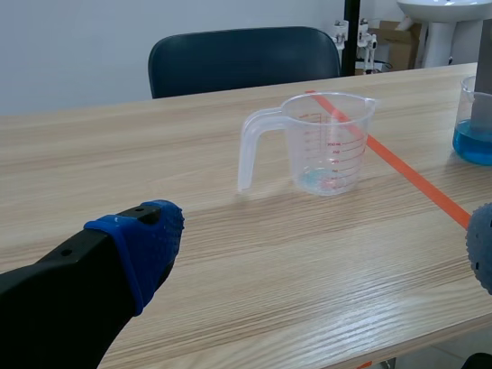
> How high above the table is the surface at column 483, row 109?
roughly 69 millimetres
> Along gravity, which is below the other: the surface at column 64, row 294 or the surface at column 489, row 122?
the surface at column 489, row 122
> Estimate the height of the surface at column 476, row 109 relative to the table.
roughly 67 millimetres
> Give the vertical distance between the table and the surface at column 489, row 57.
roughly 121 millimetres
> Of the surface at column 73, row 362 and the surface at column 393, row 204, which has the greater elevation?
the surface at column 73, row 362
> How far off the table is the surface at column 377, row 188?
roughly 0 millimetres
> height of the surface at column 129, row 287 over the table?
roughly 137 millimetres
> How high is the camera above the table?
roughly 202 millimetres
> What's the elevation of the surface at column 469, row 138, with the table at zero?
roughly 32 millimetres
